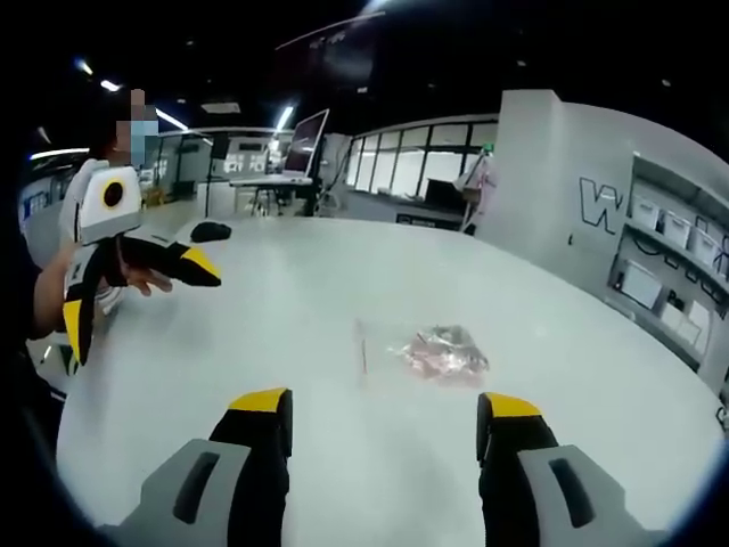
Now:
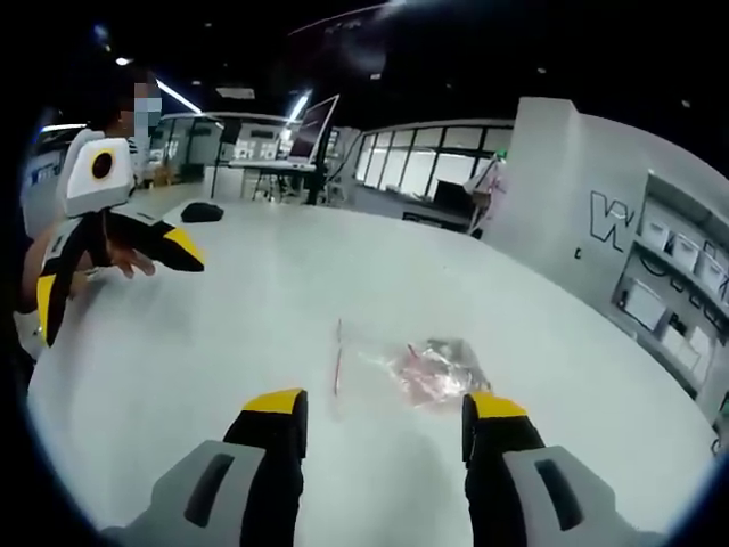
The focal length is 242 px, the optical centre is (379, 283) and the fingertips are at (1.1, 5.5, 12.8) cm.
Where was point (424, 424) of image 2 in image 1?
[435, 394]
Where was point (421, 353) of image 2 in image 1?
[428, 339]
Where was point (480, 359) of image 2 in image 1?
[477, 342]
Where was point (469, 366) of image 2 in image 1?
[468, 346]
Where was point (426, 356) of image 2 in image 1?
[432, 341]
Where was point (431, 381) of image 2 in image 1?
[437, 359]
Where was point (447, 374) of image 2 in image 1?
[450, 353]
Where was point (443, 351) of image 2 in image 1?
[445, 336]
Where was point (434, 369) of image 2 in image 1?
[439, 350]
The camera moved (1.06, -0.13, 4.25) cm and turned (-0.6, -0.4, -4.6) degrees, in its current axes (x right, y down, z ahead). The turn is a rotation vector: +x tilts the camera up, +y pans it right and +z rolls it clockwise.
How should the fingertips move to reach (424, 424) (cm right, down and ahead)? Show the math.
In image 1: (435, 394)
Lens distortion: too large to triangulate
Estimated depth ≈ 14.6 cm
Right of the camera ≈ 3.2 cm
Down from the camera ≈ 9.8 cm
Offset = (right, down, depth) - fingertips = (3.2, 9.8, 14.6) - (1.1, 5.5, 12.8) = (2.1, 4.3, 1.8) cm
Between the fingers? no
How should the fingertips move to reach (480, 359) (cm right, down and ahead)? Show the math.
In image 1: (477, 342)
Lens distortion: too large to triangulate
Estimated depth ≈ 23.1 cm
Right of the camera ≈ 10.7 cm
Down from the camera ≈ 8.1 cm
Offset = (right, down, depth) - fingertips = (10.7, 8.1, 23.1) - (1.1, 5.5, 12.8) = (9.6, 2.6, 10.3) cm
Between the fingers? no
